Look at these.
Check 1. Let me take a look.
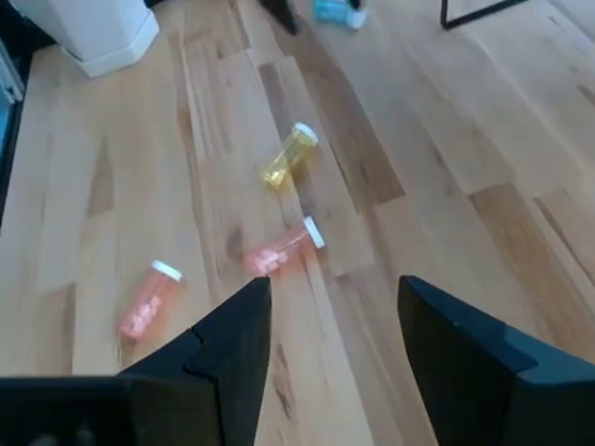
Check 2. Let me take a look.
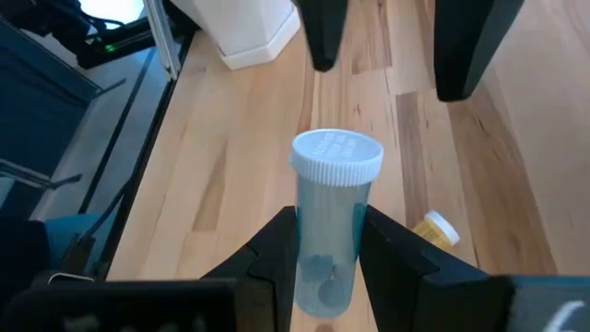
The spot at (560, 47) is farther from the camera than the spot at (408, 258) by 7.3 in.
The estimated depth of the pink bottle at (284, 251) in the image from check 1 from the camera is 13.2 in.
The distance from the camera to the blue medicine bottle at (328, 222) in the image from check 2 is 3.5 in.
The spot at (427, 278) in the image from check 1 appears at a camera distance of 11.7 in.
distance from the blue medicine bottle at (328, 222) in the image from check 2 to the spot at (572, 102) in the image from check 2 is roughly 10.0 in
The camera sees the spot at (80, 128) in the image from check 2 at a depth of 85.6 in.
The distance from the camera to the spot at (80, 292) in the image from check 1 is 14.4 in.
